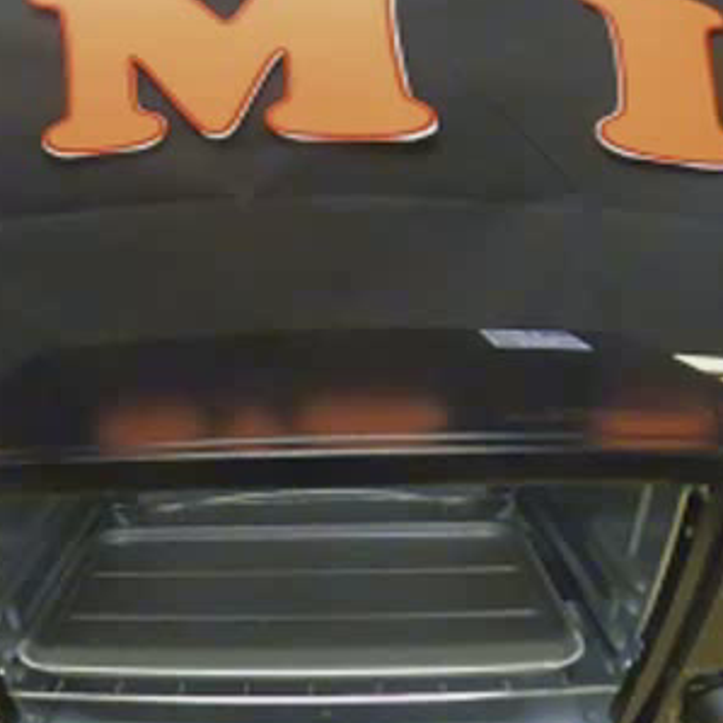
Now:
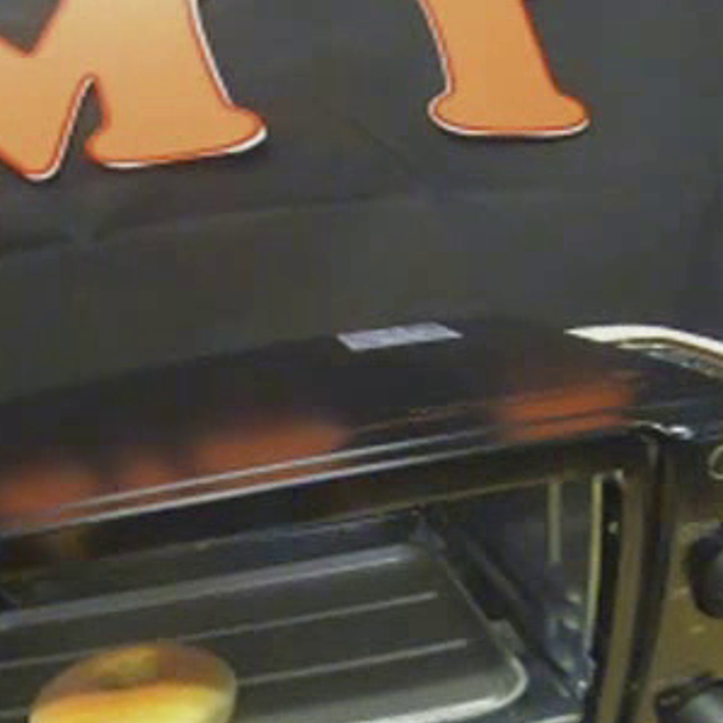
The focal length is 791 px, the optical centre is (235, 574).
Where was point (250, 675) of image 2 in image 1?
[340, 612]
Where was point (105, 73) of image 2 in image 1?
[295, 50]
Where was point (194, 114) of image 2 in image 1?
[374, 100]
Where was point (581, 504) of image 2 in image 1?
[665, 510]
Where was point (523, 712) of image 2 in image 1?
[572, 677]
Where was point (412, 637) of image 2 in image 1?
[488, 600]
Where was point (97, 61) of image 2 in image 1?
[290, 37]
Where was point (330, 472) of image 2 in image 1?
[442, 448]
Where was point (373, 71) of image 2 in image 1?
[551, 83]
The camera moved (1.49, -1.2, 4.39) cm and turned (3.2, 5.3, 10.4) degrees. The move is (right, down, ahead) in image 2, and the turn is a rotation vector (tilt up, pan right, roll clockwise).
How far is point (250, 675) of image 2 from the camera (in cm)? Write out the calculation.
Same point in image 1: (340, 612)
Lens distortion: too large to triangulate
Estimated depth ≈ 31.4 cm
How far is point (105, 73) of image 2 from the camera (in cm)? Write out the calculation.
Same point in image 1: (295, 50)
Lens distortion: too large to triangulate
Estimated depth ≈ 61.7 cm
